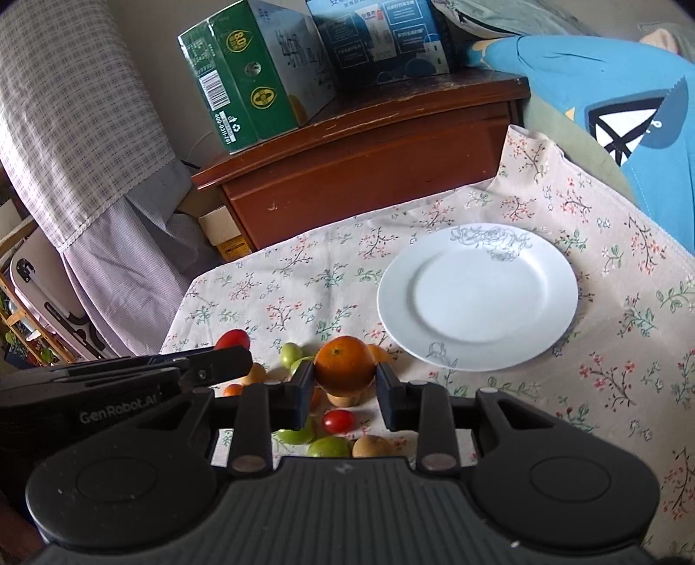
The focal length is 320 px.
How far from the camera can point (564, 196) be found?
293 millimetres

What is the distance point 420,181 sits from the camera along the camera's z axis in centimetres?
43.3

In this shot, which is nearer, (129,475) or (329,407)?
(129,475)

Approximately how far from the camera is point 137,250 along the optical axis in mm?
557

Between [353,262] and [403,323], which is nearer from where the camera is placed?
[403,323]

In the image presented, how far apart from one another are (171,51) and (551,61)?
84.1cm

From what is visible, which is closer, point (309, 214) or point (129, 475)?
point (129, 475)

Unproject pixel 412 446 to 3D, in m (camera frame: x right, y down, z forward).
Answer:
(0.051, 0.115, 0.218)

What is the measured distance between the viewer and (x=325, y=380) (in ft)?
0.45

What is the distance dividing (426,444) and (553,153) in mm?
391

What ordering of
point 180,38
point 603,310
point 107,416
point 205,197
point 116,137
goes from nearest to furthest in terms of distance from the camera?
point 107,416, point 603,310, point 180,38, point 116,137, point 205,197

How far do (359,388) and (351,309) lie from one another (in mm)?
216

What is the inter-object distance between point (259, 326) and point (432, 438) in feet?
1.12

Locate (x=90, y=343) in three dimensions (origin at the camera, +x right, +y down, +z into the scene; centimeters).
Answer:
(-70.0, 14.3, 68.6)

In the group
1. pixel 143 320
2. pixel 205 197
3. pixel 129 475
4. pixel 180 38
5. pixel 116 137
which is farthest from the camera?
pixel 205 197

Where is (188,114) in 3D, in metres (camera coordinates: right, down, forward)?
(-0.421, -0.485, 0.712)

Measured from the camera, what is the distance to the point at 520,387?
0.716ft

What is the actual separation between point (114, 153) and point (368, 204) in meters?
0.51

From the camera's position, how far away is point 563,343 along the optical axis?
225 mm

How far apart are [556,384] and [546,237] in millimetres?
184

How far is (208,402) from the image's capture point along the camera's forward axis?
0.08 m

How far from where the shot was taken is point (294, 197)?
45.3cm

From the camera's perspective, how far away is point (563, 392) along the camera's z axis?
0.651 feet
